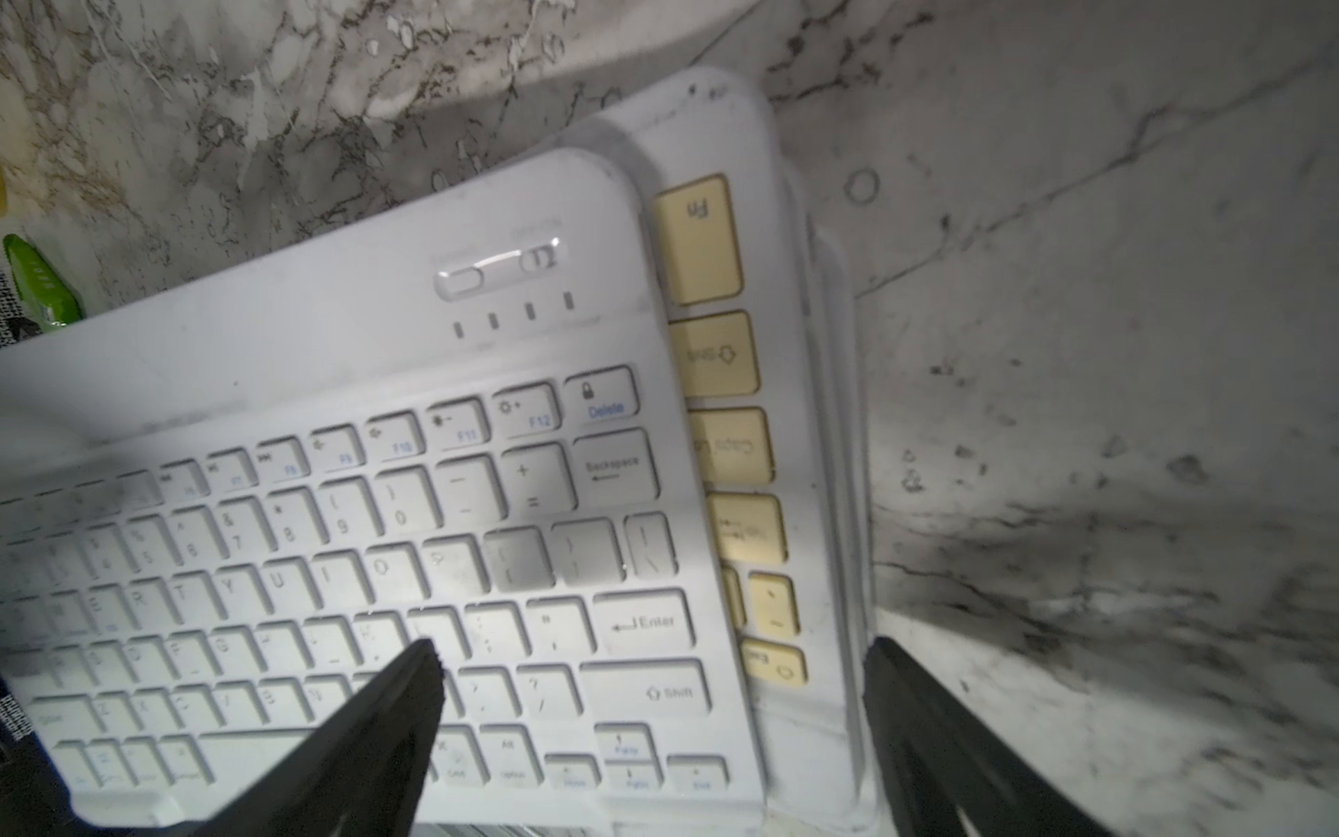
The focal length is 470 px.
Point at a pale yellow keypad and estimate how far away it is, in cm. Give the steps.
Position in the image: (694, 219)
Opposite edges: (662, 246), (735, 234)
Size in pixels = √((735 - 662)² + (246 - 234)²) = 74 px
Physical size ≈ 1.2 cm
Depth = focal length · physical size / size in pixels = 470 · 1.2 / 74 = 7.6 cm
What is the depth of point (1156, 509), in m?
0.078
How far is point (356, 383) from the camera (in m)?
0.099
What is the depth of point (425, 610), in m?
0.113
